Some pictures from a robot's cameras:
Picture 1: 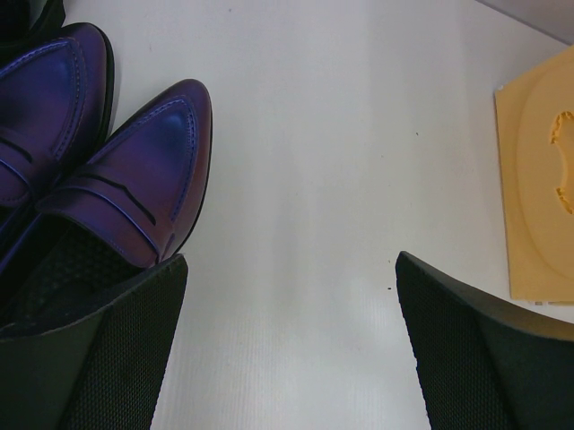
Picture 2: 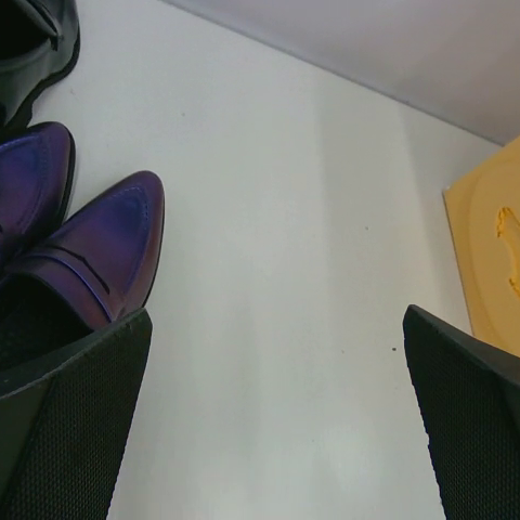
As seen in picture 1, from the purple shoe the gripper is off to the right.
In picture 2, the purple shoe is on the left.
